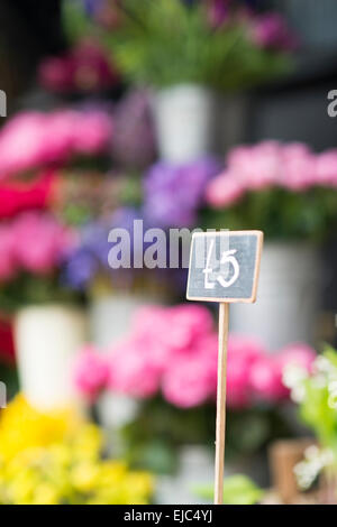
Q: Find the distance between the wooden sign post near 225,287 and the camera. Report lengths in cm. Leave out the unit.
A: 146.4
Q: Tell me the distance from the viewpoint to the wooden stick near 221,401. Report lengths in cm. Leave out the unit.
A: 145.4
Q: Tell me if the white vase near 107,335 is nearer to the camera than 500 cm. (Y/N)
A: Y
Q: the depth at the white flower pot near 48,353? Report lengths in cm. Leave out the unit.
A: 249.5
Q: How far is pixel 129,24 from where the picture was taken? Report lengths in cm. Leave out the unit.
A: 244.9
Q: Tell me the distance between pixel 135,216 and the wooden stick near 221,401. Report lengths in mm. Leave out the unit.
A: 904
